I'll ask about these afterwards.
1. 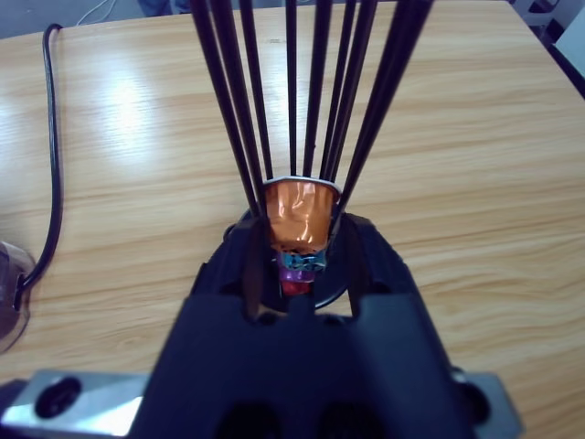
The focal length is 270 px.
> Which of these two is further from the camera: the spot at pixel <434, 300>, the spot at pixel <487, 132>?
Probably the spot at pixel <487, 132>.
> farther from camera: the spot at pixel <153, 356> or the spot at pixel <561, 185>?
The more distant is the spot at pixel <561, 185>.
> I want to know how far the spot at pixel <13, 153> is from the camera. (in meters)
Roughly 0.263 meters from the viewpoint.
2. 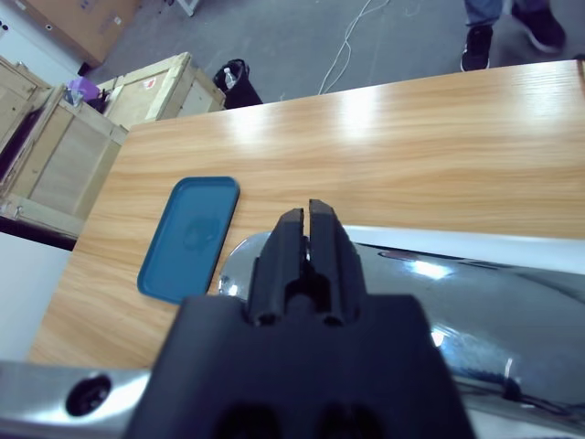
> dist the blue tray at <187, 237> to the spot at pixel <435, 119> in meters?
Close to 0.436 meters.
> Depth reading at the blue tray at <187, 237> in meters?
Roughly 0.487 meters from the viewpoint.
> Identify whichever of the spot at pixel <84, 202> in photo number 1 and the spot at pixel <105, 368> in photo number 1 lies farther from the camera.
The spot at pixel <84, 202> in photo number 1, by depth.
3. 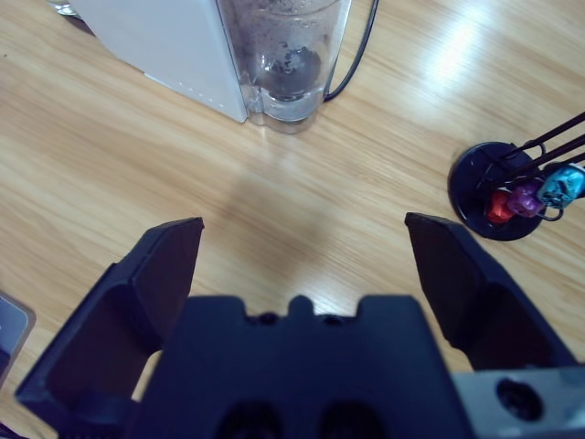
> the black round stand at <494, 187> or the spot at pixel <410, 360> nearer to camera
The spot at pixel <410, 360> is closer.
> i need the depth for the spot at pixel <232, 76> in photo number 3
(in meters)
Approximately 0.223 meters.
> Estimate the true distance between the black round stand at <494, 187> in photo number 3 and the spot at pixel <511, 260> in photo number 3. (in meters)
Close to 0.081 meters.
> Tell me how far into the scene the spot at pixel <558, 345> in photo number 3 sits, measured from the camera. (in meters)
Somewhere near 0.057 meters.
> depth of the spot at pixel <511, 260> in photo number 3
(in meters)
It's roughly 0.290 meters from the lens.
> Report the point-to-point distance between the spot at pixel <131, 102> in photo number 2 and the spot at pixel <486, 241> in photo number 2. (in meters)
It's about 1.440 meters.
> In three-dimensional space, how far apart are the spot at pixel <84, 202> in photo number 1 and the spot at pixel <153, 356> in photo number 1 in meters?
Best guess: 0.155 meters.
